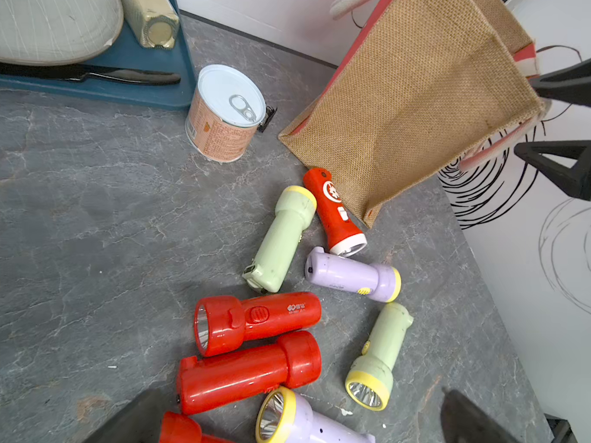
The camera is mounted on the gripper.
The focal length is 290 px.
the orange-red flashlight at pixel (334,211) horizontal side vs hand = right
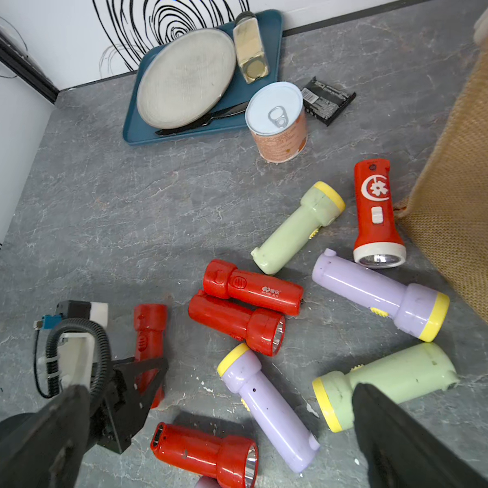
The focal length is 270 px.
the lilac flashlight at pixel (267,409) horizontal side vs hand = right
